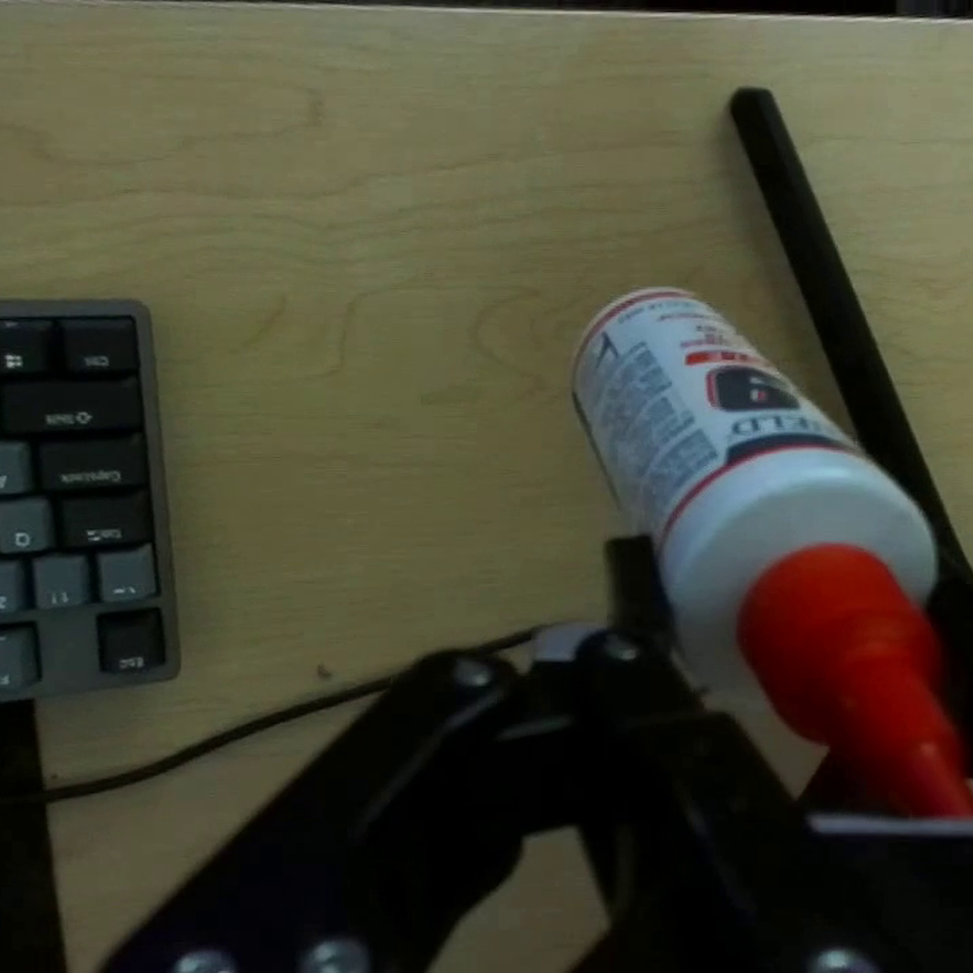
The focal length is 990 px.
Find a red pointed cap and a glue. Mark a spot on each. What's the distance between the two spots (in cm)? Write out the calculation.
Red pointed cap: pixel (838, 639), depth ≈ 13.3 cm
Glue: pixel (789, 531), depth ≈ 14.4 cm
Offset across the image ≈ 1.5 cm
Depth offset = 14.4 − 13.3 = 1.1 cm
Distance = √(offset across the image² + depth offset²) = √(1.5² + 1.1²) = 1.9 cm
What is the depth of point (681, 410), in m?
0.167
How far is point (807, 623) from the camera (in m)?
0.137
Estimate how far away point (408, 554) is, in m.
0.399
